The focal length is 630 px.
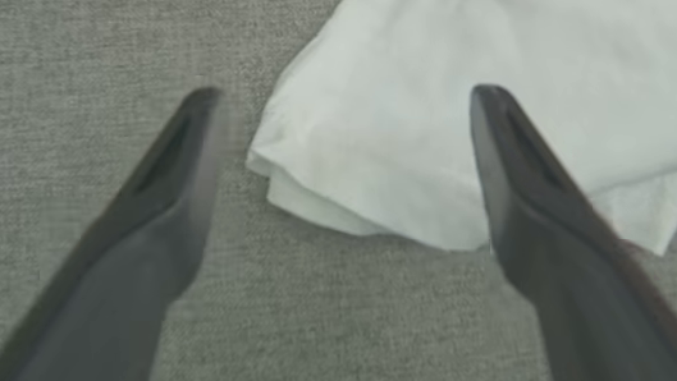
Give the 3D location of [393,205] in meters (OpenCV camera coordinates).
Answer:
(0.012, 0.003, 0.144)

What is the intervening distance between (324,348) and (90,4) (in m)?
0.099

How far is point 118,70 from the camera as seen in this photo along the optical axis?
0.146 m

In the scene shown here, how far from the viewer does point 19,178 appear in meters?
0.143

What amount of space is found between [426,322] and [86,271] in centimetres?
10.1

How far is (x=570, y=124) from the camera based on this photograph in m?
0.136

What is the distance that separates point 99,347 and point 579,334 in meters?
0.053

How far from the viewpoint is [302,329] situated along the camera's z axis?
0.503ft

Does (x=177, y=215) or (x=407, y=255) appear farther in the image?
(x=407, y=255)

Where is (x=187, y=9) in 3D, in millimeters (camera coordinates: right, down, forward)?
(-37, -44, 148)

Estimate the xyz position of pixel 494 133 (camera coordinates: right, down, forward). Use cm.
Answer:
(2.3, -0.8, 9.2)

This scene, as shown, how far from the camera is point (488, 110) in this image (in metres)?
0.095

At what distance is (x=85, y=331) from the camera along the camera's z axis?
0.225ft

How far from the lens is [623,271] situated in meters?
0.074

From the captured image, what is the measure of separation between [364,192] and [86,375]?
83mm

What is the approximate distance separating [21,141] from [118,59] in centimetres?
2.9

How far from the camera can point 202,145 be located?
88 mm

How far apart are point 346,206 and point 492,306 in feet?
0.148

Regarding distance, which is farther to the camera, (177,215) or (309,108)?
(309,108)

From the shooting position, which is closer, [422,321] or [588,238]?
[588,238]

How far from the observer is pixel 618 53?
0.137 metres
